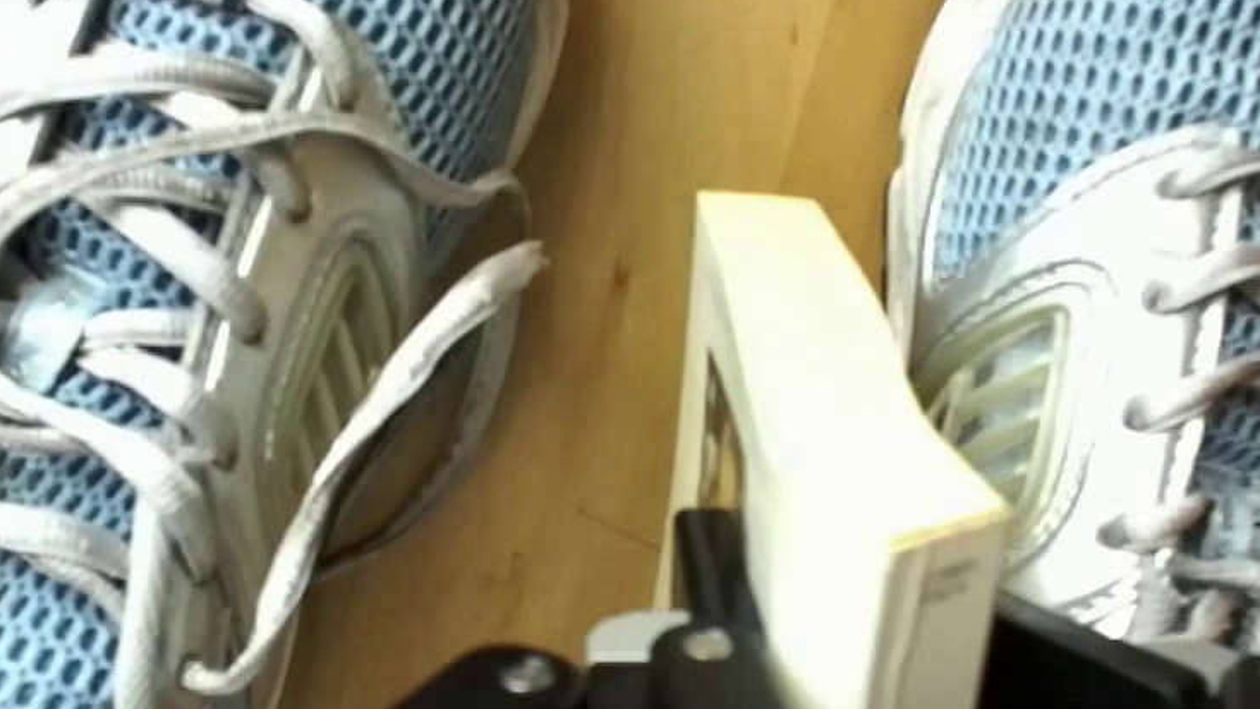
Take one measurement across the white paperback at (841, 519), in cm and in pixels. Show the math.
Real span ≈ 2.5 cm
Endpoints: (751, 575), (953, 451)
Apparent span = √((953 - 751)² + (575 - 451)²) = 237 px
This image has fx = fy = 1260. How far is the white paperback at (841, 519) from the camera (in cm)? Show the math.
Distance = focal length · real span / apparent span = 1260 · 2.5 / 237 = 13.3 cm
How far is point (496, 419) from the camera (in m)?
0.269
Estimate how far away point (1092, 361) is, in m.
0.196
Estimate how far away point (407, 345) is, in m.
0.173
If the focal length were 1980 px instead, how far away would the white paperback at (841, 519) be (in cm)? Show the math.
Distance = focal length · real span / apparent span = 1980 · 2.5 / 237 = 20.9 cm
